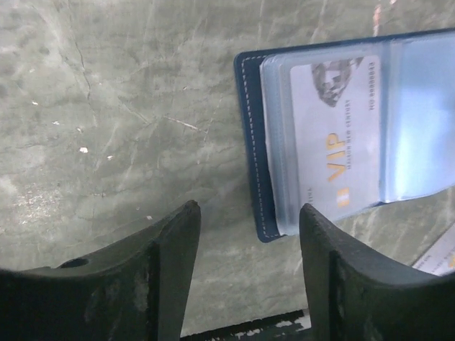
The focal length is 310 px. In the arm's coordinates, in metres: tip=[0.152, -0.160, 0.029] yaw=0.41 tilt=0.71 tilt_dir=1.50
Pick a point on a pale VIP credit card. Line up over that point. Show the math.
Pale VIP credit card: pixel (335, 85)
Going straight down, the gripper lands at: (235, 191)
Error right in the picture ≈ 0.048 m
Error up in the picture ≈ 0.057 m
Picture right, in the arm's axes = (cos(yaw), sin(yaw)) = (cos(0.41), sin(0.41)) = (0.917, 0.399)
Picture up, in the arm's axes = (-sin(yaw), cos(yaw)) = (-0.399, 0.917)
Move = error right × picture right + error up × picture up = 0.048 × (0.917, 0.399) + 0.057 × (-0.399, 0.917) = (0.021, 0.071) m
Goal = tip + move = (0.152, -0.160) + (0.021, 0.071) = (0.173, -0.089) m
Length of the move = √(0.021² + 0.071²) = 0.074 m
Already lined up (within 0.02 m)? 0.074 ≥ 0.02, so no
